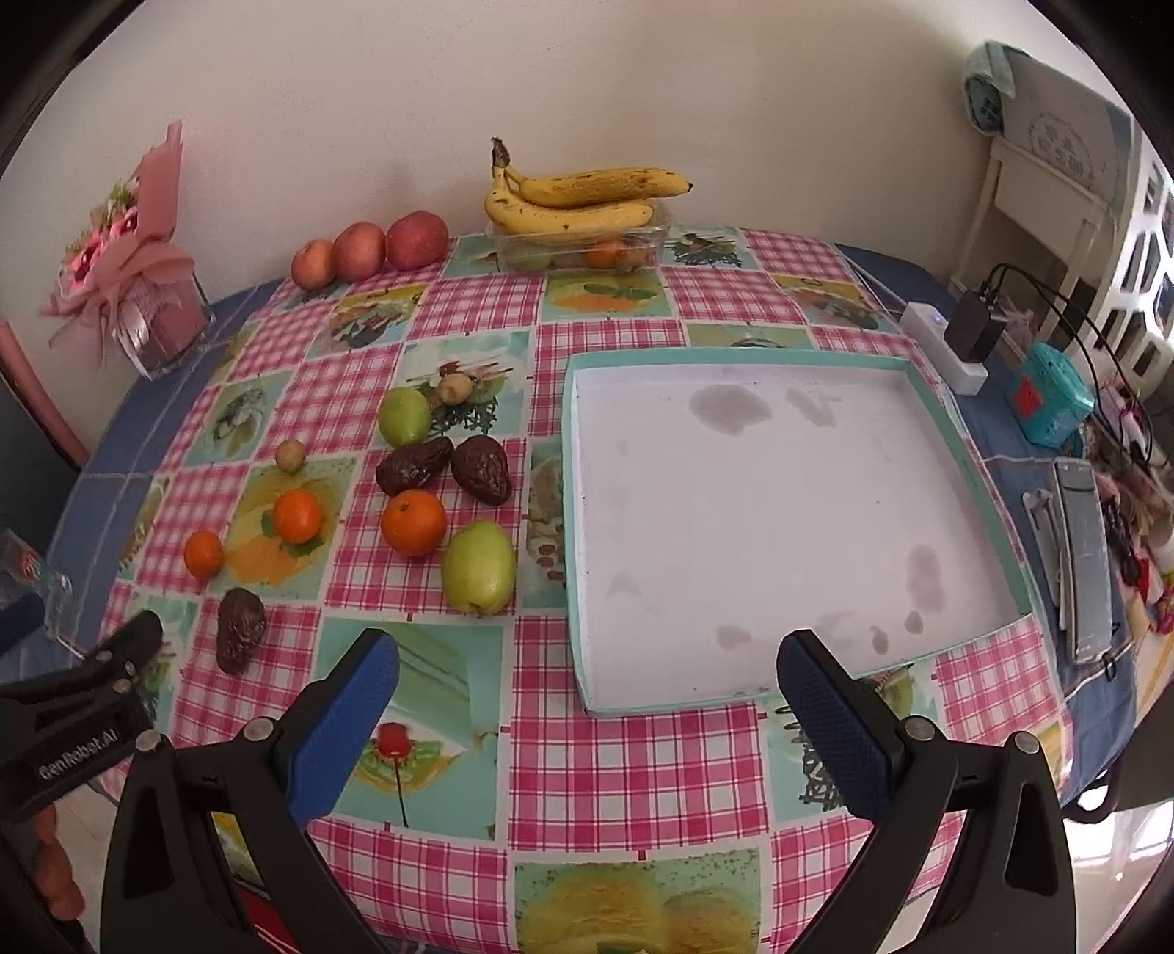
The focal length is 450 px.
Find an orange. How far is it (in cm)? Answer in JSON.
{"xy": [413, 521], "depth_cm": 23.6}
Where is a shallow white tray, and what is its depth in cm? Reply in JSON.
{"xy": [743, 498], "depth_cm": 26.5}
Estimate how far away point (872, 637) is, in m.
0.211
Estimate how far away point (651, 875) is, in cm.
15.2
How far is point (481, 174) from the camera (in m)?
0.447
